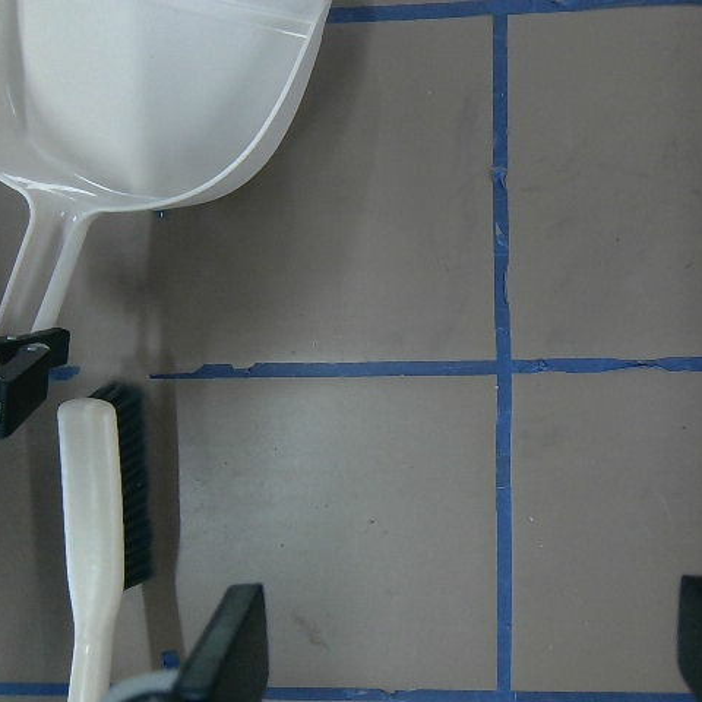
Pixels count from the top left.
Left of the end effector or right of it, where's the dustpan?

Left

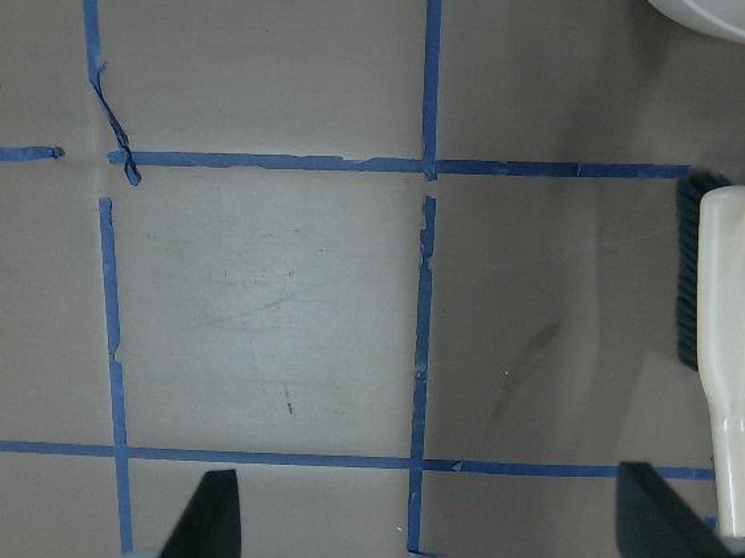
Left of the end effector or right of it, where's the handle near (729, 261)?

Right

